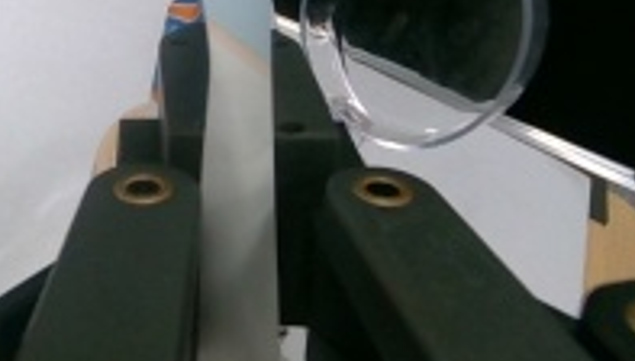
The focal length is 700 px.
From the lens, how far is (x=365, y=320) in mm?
71

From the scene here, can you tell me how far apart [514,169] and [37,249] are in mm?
283

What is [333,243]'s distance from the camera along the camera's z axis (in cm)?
7.8

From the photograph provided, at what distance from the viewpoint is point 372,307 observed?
0.070 m

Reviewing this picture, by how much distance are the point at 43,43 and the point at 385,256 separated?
1.163 ft

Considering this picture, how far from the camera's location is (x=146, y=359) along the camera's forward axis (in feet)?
0.181

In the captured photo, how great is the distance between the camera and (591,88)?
1.240m

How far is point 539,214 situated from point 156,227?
38.1 centimetres

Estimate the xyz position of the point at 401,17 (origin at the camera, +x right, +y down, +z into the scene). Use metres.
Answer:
(0.028, -0.055, 0.242)

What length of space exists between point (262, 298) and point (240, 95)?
25 mm

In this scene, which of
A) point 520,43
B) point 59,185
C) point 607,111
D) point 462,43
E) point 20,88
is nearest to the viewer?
point 520,43

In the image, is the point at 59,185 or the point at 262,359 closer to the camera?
the point at 262,359

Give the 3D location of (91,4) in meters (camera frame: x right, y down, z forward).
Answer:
(-0.141, -0.110, 0.414)

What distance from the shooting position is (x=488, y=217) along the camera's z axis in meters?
0.408

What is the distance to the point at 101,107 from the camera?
0.355 metres

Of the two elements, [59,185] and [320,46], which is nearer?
[320,46]

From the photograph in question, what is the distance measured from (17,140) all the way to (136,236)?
28.2cm

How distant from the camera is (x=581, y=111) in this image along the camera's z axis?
1.284 meters

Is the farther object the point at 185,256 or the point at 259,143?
the point at 259,143

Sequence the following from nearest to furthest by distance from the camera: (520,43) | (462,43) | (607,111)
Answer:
(520,43) < (462,43) < (607,111)

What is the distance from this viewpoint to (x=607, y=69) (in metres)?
1.201

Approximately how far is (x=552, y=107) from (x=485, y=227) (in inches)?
37.85

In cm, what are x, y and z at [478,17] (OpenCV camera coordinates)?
(4.8, -5.1, 22.4)
